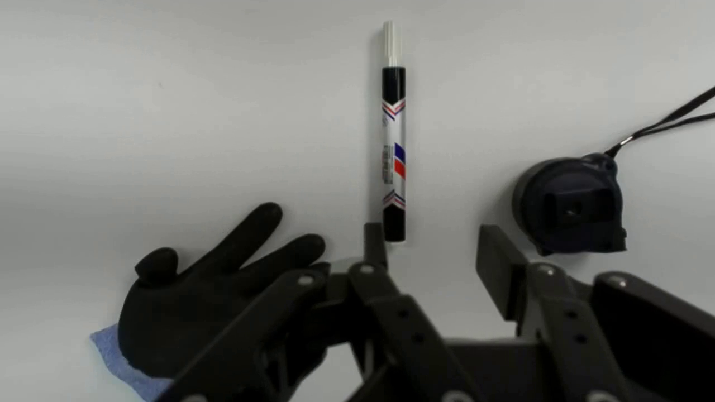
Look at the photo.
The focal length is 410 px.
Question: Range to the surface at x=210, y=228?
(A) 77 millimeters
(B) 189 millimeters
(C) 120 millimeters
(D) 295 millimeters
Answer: D

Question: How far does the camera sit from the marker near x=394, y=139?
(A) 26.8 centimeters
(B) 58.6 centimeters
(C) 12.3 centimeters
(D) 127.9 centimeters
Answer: A

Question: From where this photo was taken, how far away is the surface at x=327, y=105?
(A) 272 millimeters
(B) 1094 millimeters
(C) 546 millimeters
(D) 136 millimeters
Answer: A

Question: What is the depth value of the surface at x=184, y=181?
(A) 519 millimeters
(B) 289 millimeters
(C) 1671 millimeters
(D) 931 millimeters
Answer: B

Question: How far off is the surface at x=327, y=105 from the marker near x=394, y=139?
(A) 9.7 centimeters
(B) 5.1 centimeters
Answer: B

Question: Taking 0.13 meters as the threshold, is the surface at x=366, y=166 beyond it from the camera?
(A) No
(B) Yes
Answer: B

